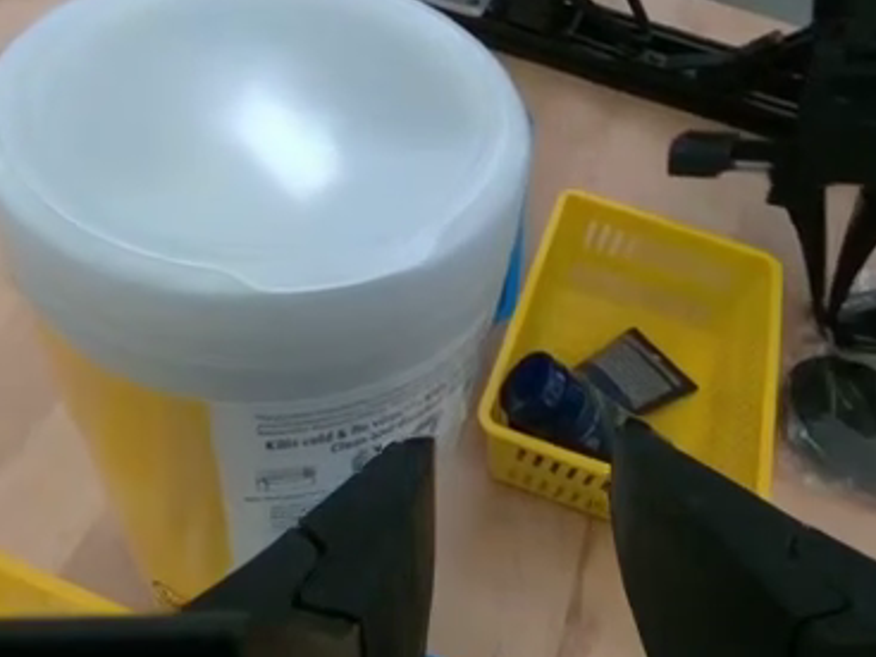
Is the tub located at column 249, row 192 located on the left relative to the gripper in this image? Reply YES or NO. YES
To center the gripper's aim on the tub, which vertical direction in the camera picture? up
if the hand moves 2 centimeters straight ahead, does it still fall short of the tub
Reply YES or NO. YES
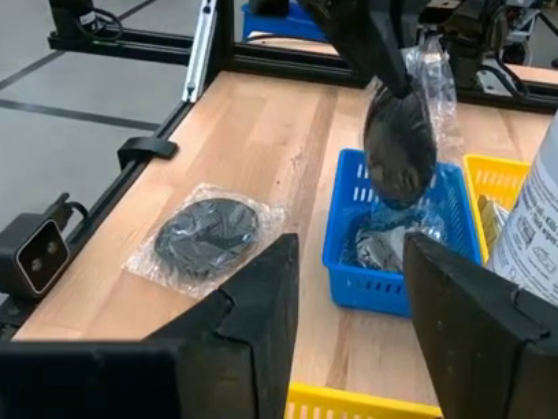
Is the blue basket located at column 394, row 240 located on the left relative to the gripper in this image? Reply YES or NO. NO
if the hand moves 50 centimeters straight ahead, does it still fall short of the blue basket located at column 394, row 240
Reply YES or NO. NO
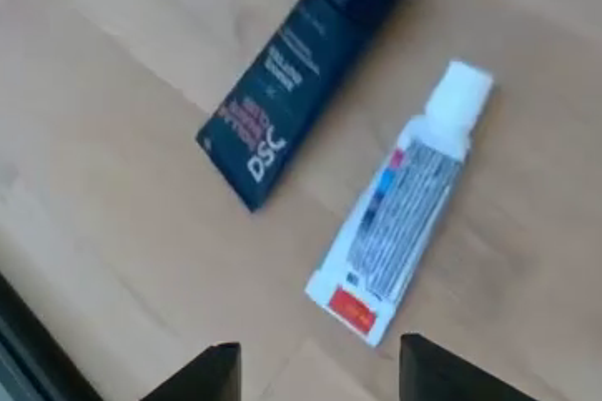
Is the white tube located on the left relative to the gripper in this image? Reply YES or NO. NO
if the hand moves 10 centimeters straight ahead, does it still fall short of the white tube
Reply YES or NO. NO
